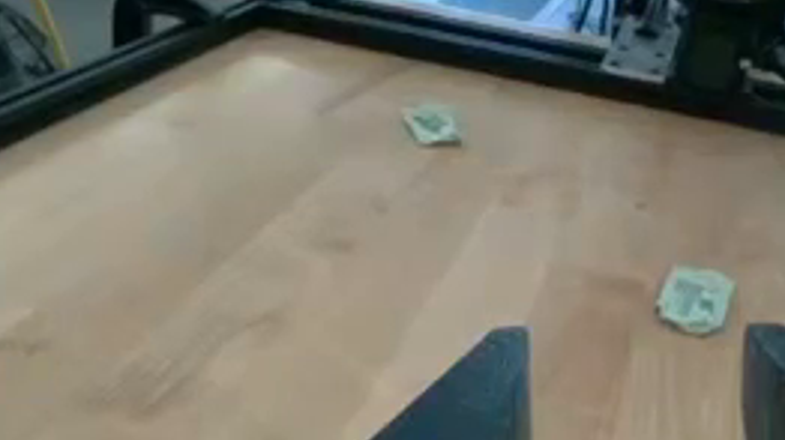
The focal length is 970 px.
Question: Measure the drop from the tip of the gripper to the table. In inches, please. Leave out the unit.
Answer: 7.0

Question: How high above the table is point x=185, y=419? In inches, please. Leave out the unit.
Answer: 0.0

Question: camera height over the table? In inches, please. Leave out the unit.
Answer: 9.3

